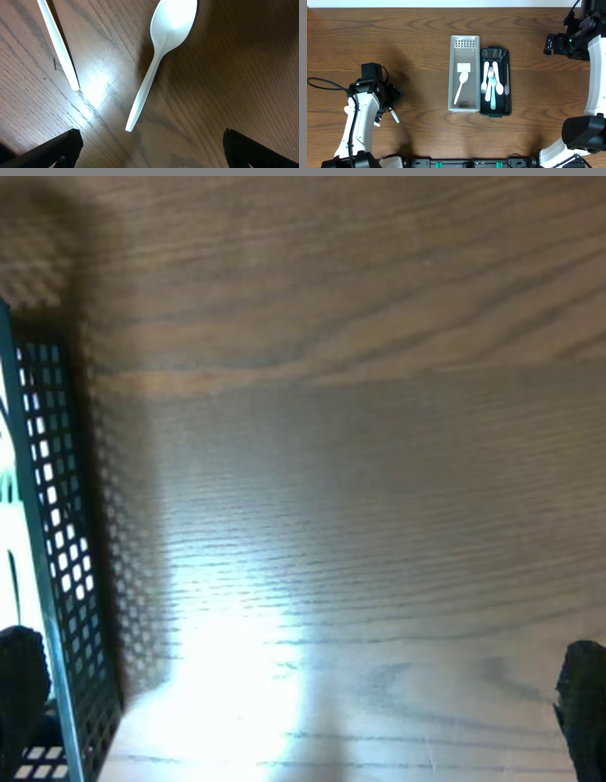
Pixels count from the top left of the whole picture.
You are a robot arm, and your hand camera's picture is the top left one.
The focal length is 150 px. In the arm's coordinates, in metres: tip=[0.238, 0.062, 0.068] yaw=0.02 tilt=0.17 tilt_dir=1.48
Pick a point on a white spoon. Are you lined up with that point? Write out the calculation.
White spoon: pixel (161, 55)
Going straight down, the gripper lands at: (148, 93)
Offset right in the picture ≈ 0.013 m
Offset up in the picture ≈ 0.043 m
Picture right, in the arm's axes = (cos(yaw), sin(yaw)) = (cos(0.02), sin(0.02)) = (1.000, 0.020)
Picture up, in the arm's axes = (-sin(yaw), cos(yaw)) = (-0.020, 1.000)
Move = offset right × picture right + offset up × picture up = 0.013 × (1.000, 0.020) + 0.043 × (-0.020, 1.000) = (0.012, 0.043) m
Goal = tip + move = (0.238, 0.062) + (0.012, 0.043) = (0.250, 0.105) m
Distance to move = √(0.012² + 0.043²) = 0.045 m
Lined up (within 0.02 m)? 0.045 ≥ 0.02, so no
